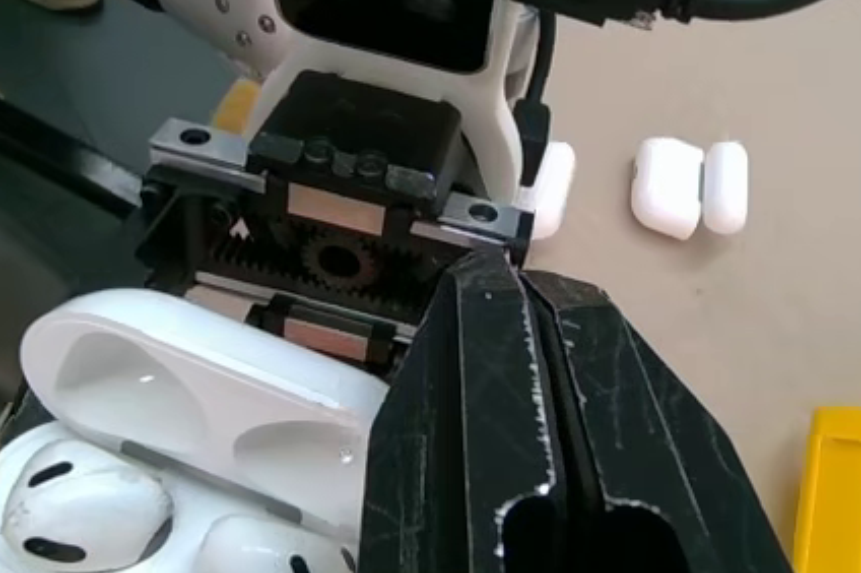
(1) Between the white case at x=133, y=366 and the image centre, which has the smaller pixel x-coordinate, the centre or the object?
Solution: The object
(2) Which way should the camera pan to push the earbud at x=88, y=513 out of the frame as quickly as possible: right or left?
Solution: Right
